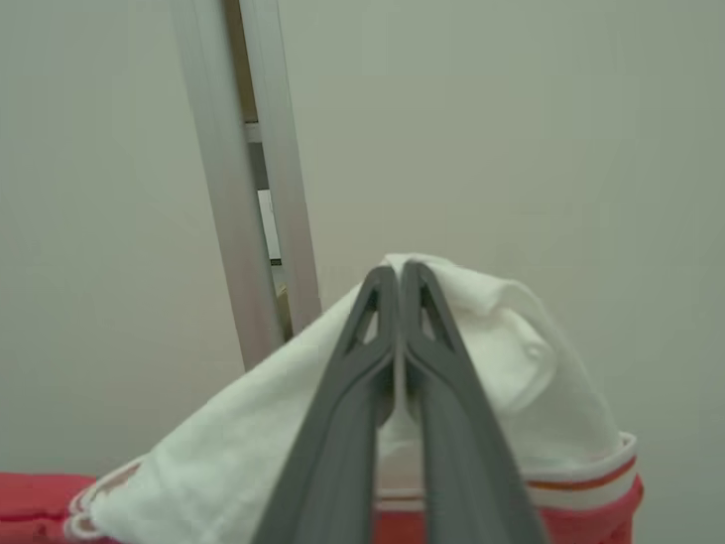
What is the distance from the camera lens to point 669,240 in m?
0.378

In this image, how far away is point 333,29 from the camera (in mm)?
370

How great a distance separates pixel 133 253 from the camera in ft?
1.484

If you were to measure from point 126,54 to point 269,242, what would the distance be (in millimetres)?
194

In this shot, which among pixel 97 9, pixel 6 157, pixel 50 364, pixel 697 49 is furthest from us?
pixel 50 364

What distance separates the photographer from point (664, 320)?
39.6 centimetres

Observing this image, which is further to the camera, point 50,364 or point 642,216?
point 50,364

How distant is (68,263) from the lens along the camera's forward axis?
0.464m

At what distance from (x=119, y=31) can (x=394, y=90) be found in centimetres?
22.9

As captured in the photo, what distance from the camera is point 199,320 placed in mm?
464

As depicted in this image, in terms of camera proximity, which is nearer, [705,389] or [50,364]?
[705,389]

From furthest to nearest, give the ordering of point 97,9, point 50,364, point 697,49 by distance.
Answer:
1. point 50,364
2. point 97,9
3. point 697,49

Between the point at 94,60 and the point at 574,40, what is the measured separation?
385mm

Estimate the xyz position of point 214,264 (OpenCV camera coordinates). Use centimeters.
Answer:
(-13.3, -0.7, 44.7)

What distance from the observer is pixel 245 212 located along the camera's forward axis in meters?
0.431

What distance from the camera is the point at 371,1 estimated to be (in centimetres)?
36.0

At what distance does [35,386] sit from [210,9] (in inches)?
16.30

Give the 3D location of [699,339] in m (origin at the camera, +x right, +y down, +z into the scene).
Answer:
(0.279, 0.056, 0.395)

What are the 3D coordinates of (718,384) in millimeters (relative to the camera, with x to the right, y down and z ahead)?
(300, 95, 403)

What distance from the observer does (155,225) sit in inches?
17.36

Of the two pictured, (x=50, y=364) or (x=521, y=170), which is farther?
(x=50, y=364)

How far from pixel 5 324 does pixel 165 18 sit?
0.344m

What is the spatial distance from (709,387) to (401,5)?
40.3 cm
